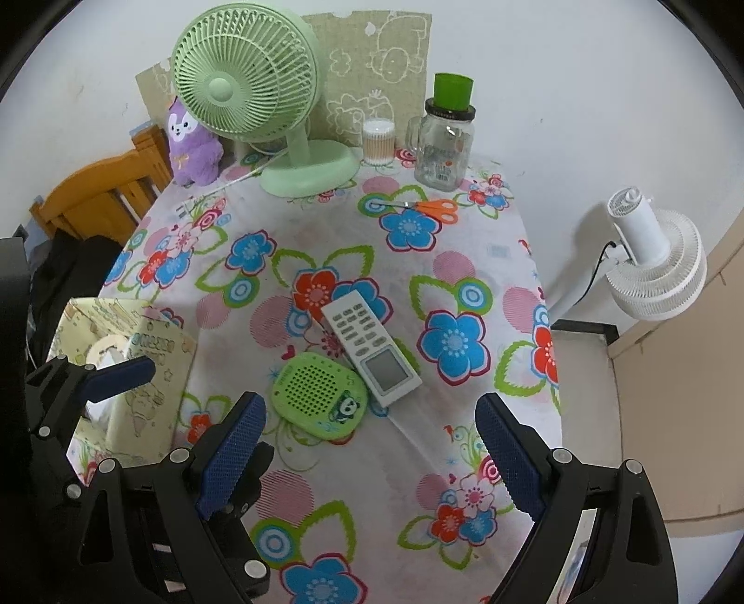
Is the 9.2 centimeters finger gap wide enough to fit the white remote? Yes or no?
yes
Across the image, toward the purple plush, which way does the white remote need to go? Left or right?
left
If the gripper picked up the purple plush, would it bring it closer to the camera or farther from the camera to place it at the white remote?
closer
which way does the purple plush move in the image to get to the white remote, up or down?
down
